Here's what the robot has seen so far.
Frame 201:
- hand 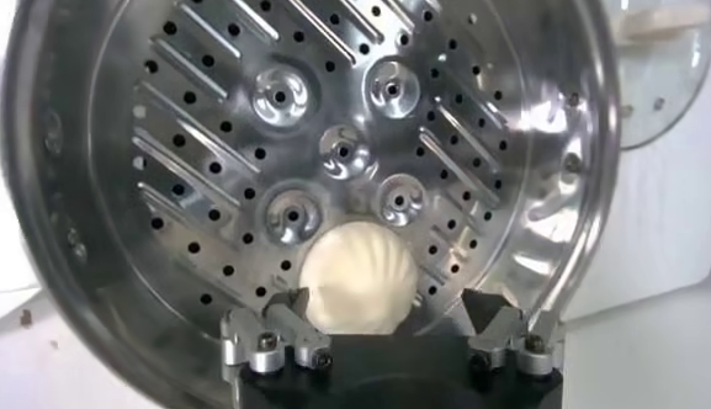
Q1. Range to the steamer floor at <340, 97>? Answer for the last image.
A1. ~25.6 cm

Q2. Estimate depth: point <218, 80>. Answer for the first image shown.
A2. ~23.5 cm

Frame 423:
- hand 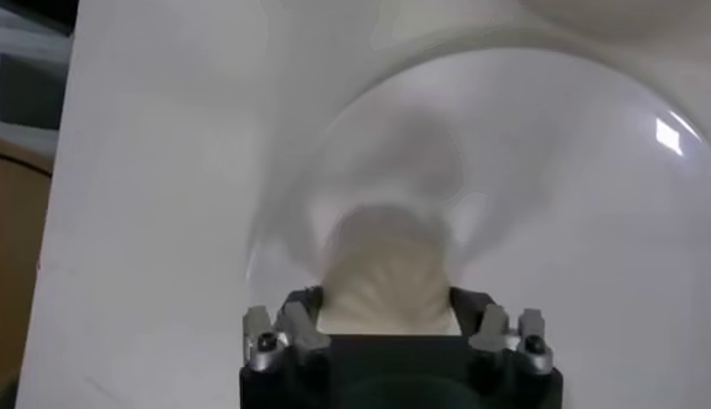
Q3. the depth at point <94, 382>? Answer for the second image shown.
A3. ~24.6 cm

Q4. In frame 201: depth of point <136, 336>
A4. ~19.4 cm

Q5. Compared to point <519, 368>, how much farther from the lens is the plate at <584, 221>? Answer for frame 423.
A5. ~10.2 cm

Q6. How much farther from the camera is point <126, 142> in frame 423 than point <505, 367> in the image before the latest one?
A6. 10.0 cm

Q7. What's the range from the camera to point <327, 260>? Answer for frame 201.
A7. ~24.8 cm

